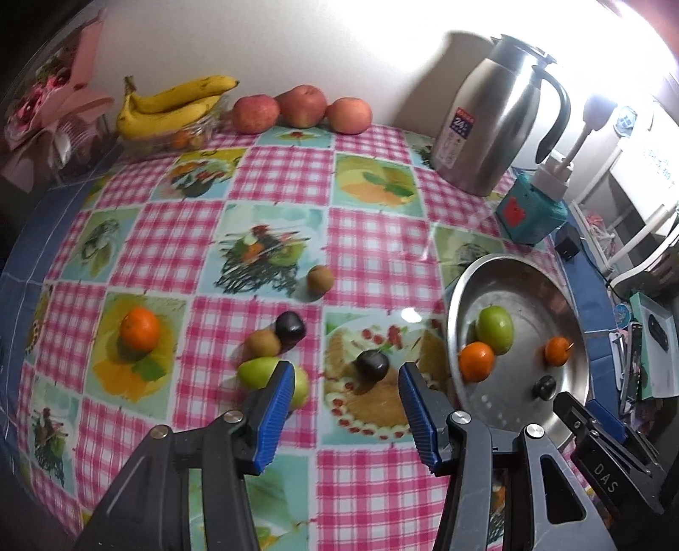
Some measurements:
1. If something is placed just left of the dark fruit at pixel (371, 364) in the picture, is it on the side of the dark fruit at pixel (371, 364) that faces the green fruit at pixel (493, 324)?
No
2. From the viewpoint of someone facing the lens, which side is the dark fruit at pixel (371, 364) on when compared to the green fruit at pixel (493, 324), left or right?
Right
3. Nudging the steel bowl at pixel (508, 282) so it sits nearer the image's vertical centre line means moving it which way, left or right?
Left
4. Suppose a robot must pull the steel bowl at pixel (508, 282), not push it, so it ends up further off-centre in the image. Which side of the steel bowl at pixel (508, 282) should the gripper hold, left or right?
Right
